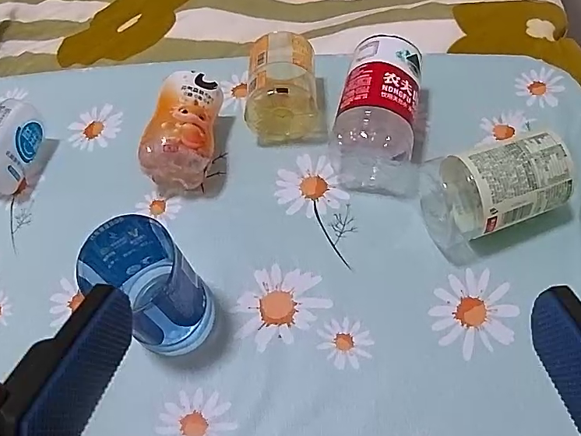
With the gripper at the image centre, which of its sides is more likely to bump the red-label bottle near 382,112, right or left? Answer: right
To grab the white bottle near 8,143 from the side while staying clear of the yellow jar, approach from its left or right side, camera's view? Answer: left
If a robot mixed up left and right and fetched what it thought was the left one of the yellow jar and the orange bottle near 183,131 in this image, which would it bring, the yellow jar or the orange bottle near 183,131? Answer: the yellow jar
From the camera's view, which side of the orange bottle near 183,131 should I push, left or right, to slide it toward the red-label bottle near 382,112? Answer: left
